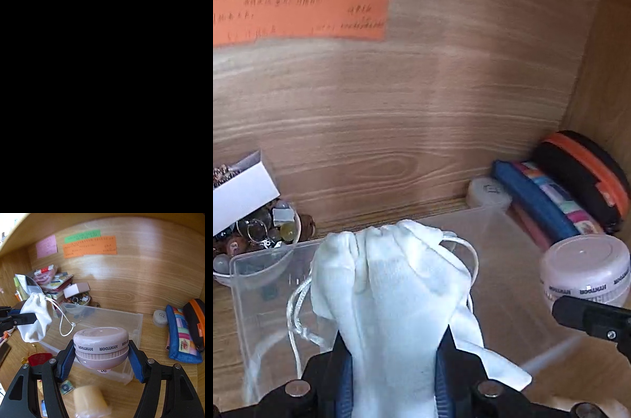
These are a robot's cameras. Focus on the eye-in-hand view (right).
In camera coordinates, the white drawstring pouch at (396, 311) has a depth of 9.3 cm.
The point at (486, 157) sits 45.4 cm from the camera.
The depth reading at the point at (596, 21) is 37.2 cm.
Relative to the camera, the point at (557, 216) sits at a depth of 37.6 cm.
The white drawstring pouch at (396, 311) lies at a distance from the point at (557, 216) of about 33.4 cm.
